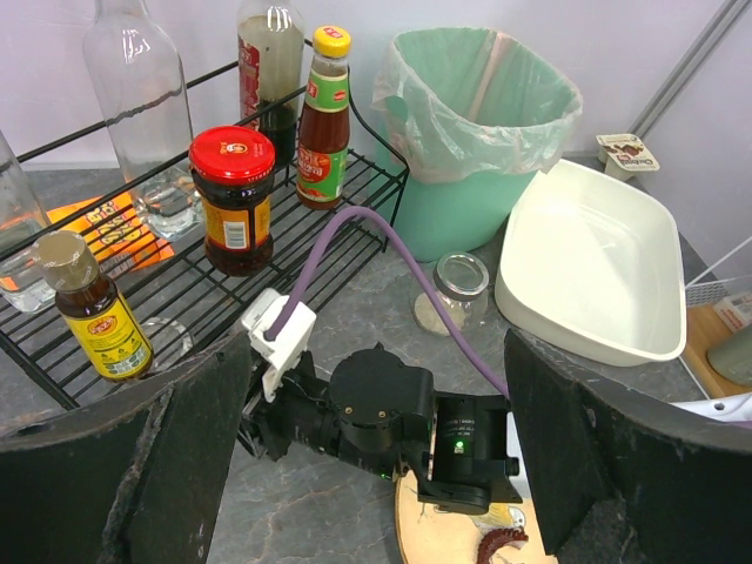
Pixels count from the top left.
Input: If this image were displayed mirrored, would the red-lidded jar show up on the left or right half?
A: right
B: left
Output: A
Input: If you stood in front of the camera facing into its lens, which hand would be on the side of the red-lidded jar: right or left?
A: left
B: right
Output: B
